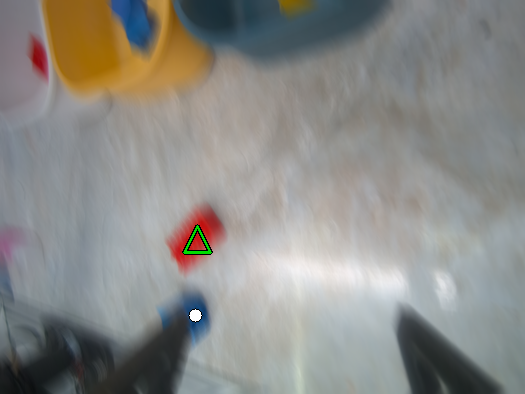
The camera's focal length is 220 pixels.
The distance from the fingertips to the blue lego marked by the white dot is 212 millimeters.
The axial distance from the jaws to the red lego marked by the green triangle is 131 millimeters.
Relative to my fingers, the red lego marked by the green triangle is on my left.
